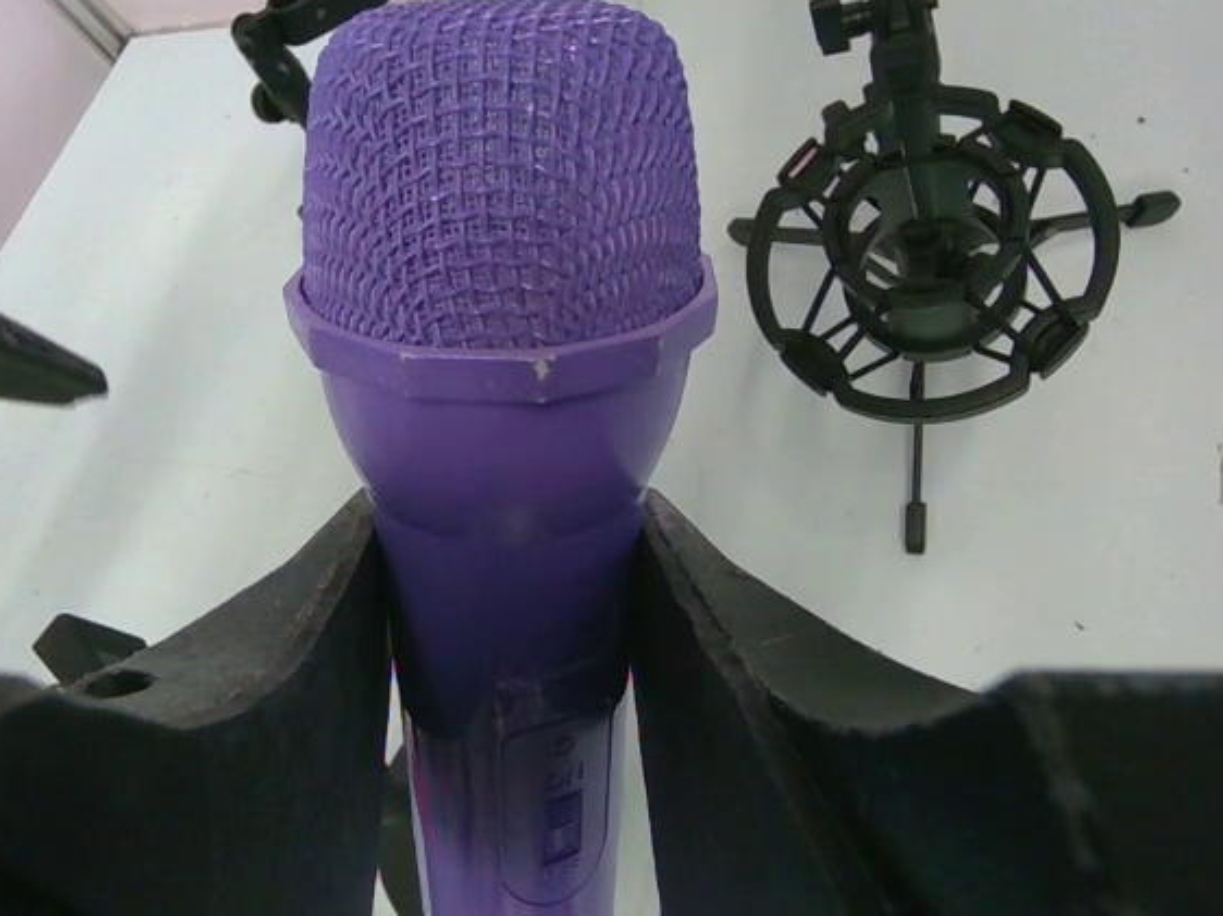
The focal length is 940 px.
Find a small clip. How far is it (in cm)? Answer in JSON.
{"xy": [305, 14], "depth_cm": 43.0}
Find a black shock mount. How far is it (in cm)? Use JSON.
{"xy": [925, 273], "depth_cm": 25.8}
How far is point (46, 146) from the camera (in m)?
0.891
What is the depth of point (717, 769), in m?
0.079
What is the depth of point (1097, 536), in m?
0.370
